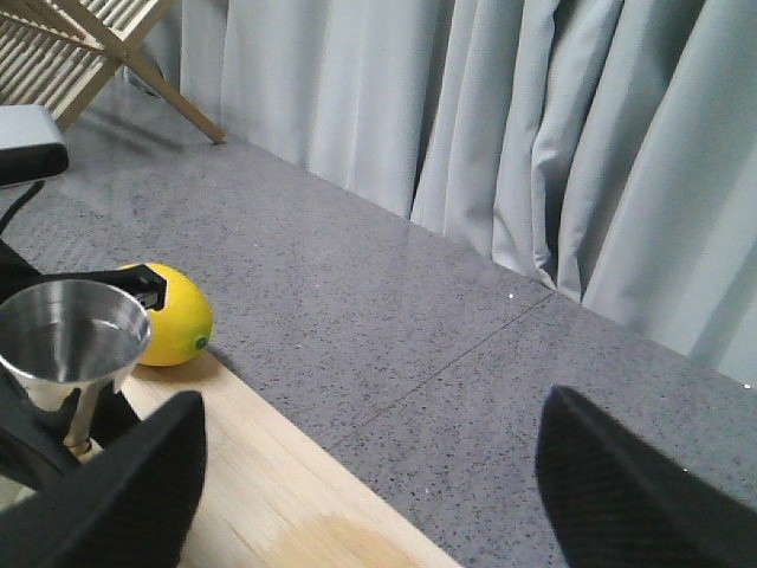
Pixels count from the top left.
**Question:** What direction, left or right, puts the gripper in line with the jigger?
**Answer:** Left.

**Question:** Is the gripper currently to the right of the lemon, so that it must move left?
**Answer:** Yes.

